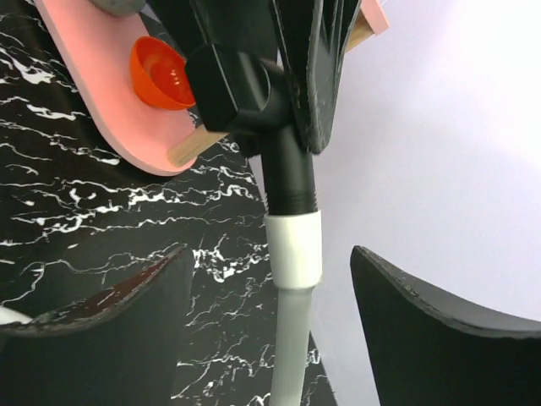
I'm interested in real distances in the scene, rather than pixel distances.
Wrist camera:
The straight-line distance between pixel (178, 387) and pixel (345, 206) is 15.8 inches.
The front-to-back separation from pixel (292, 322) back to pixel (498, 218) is 14.2 inches.
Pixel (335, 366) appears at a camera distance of 25.1 inches.
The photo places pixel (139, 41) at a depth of 17.7 inches.
